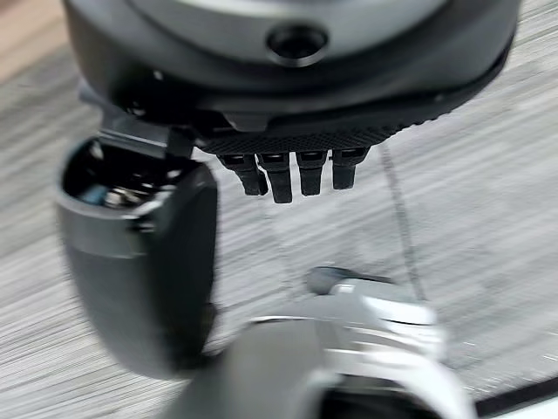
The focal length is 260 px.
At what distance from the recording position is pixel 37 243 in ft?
2.38

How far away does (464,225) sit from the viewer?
1.867 ft

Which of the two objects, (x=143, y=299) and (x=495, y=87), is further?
(x=495, y=87)

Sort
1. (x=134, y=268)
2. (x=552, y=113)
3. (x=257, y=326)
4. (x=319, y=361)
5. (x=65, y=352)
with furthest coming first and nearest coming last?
(x=65, y=352), (x=552, y=113), (x=257, y=326), (x=319, y=361), (x=134, y=268)

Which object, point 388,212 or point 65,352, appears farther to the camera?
point 65,352

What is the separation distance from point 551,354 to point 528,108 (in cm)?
52.1

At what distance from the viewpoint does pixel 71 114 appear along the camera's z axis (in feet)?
2.35

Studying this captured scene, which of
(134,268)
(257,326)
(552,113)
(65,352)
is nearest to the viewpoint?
(134,268)

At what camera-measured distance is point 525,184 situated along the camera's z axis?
55.1 cm

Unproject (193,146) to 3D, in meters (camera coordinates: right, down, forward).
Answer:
(-0.023, -0.019, 0.070)

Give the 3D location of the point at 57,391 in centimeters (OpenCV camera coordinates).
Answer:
(-60.1, 47.0, 70.9)

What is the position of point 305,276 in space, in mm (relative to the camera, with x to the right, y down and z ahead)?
(64, 137, 627)

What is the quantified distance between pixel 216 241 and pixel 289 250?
544 millimetres

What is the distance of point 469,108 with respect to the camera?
0.57 metres

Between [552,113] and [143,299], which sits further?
[552,113]

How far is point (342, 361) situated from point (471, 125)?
65.5 centimetres

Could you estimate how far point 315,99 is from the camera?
53mm

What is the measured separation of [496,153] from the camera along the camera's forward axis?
1.824 feet

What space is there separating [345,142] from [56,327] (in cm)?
94.9

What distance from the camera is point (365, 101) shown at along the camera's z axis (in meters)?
0.06

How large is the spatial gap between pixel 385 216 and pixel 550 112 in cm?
39.5

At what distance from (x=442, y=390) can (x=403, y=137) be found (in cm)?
57.8

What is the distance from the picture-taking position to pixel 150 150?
0.07m
